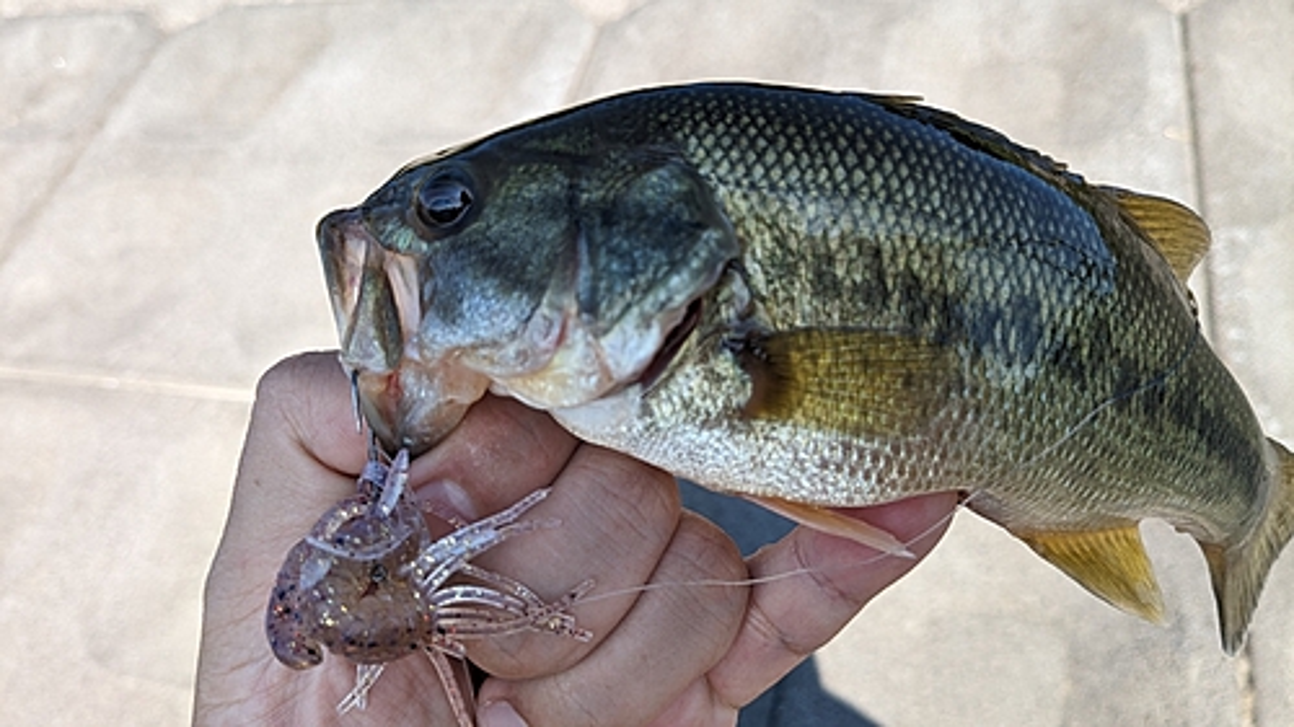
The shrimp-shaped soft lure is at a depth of 0.182 m.
